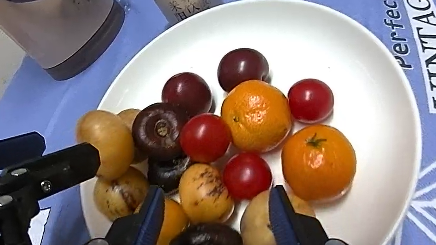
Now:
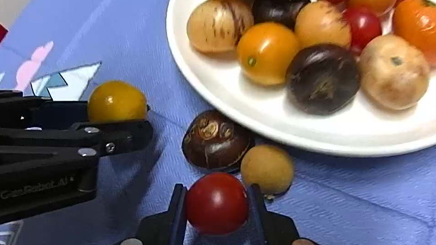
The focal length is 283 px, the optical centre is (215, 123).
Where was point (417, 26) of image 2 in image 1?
[303, 174]
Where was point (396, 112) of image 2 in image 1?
out of view
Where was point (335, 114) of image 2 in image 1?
out of view
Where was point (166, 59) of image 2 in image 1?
hidden
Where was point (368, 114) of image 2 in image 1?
out of view
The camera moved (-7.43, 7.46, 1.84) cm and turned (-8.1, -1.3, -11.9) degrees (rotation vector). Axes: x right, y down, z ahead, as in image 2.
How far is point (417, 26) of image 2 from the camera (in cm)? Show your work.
Same point in image 1: (303, 174)
Lens distortion: too large to triangulate
Depth by eye ≈ 13.0 cm
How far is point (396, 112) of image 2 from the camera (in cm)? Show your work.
Same point in image 1: out of view, so can't triangulate
Depth by eye ≈ 14.3 cm
